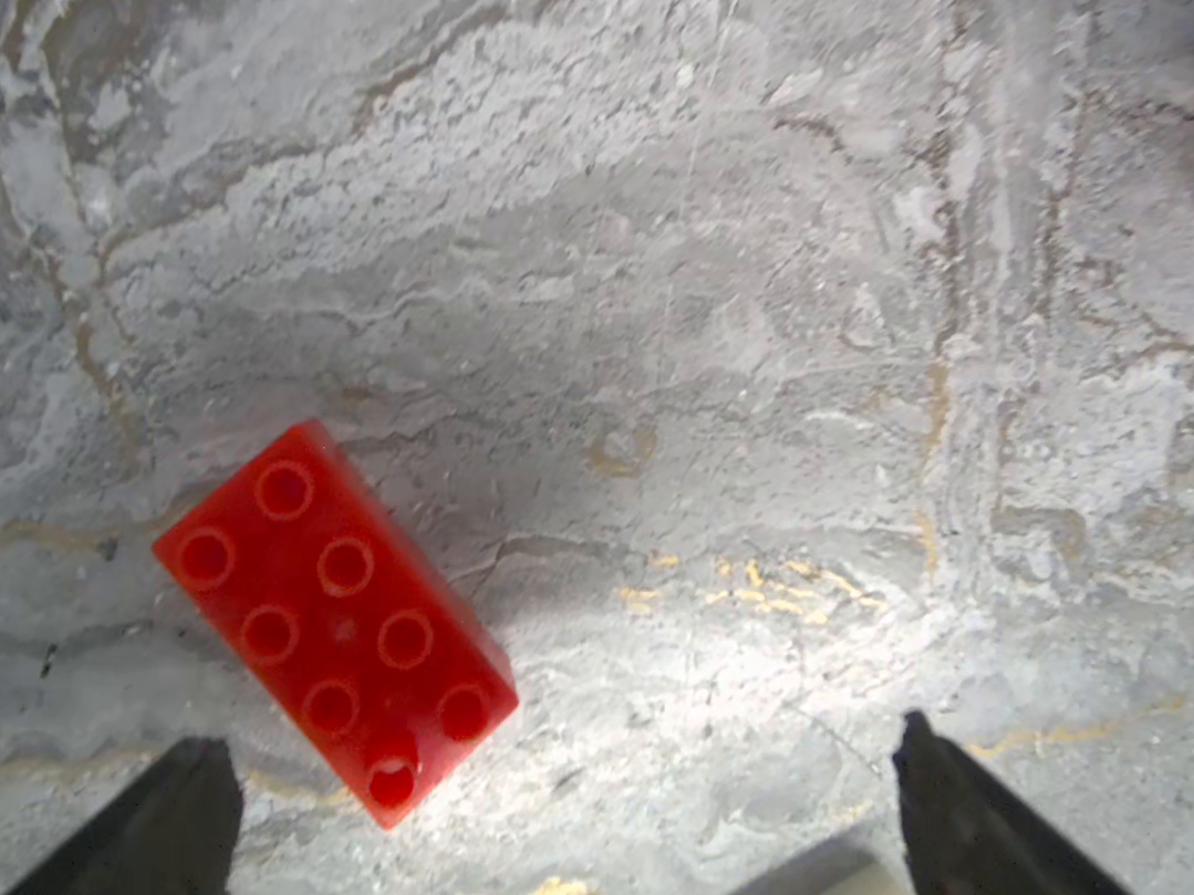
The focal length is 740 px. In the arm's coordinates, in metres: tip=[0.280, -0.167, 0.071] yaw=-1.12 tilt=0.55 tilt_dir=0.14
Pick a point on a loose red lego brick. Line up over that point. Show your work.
Loose red lego brick: pixel (333, 621)
Spot straight below the gripper: (516, 638)
Offset right in the picture ≈ -0.034 m
Offset up in the picture ≈ 0.011 m
Picture right, in the arm's axes = (cos(yaw), sin(yaw)) = (cos(-1.12), sin(-1.12)) = (0.436, -0.900)
Picture up, in the arm's axes = (-sin(yaw), cos(yaw)) = (0.900, 0.436)
Move = offset right × picture right + offset up × picture up = -0.034 × (0.436, -0.900) + 0.011 × (0.900, 0.436) = (-0.005, 0.035) m
Target = tip + move = (0.280, -0.167) + (-0.005, 0.035) = (0.275, -0.132) m
Length of the move = √((-0.005)² + 0.035²) = 0.035 m
Lined up before the move (within 0.02 m)? 0.035 ≥ 0.02, so no
